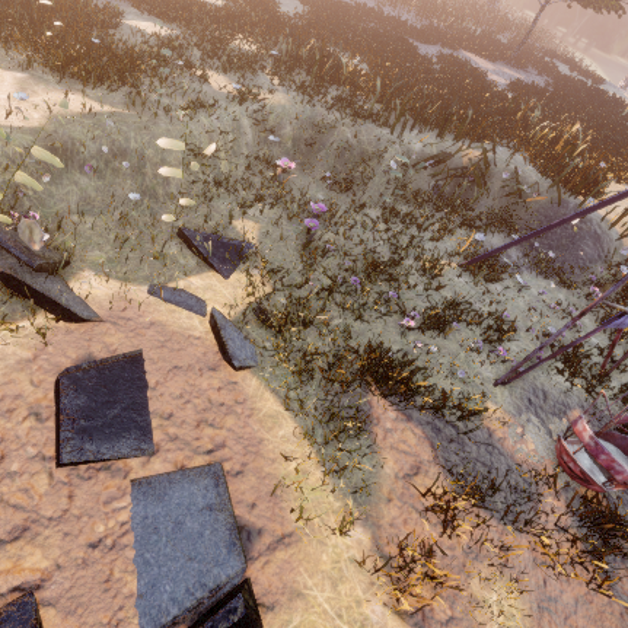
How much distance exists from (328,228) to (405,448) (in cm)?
552

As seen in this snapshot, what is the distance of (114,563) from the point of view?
4457mm

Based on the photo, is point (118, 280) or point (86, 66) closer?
point (118, 280)

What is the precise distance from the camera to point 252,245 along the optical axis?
939cm

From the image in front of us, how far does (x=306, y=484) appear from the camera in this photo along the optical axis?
5.50 metres

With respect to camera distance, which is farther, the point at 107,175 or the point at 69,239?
the point at 107,175

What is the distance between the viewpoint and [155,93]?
10.7m

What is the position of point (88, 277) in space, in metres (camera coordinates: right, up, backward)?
(-3.64, 0.58, -7.25)

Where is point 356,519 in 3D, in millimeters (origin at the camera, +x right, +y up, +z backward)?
(511, -2555, -5685)

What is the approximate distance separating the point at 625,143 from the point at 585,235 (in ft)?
32.8

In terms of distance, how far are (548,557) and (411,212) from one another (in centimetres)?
828

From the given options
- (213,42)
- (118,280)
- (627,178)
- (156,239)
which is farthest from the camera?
(627,178)

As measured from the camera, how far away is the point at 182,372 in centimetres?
653

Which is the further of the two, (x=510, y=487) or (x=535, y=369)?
(x=535, y=369)

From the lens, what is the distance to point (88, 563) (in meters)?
4.37

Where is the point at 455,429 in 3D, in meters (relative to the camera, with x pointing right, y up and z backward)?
(2.22, -1.85, -7.52)

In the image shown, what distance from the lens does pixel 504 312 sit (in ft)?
32.7

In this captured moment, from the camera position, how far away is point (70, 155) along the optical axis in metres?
8.51

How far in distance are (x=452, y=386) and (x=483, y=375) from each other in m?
0.87

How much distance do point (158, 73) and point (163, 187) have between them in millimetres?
3392

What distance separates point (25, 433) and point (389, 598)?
15.1ft

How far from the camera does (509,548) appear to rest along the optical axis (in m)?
6.29

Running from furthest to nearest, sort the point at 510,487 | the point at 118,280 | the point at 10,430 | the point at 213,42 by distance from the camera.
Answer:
the point at 213,42 > the point at 118,280 > the point at 510,487 > the point at 10,430
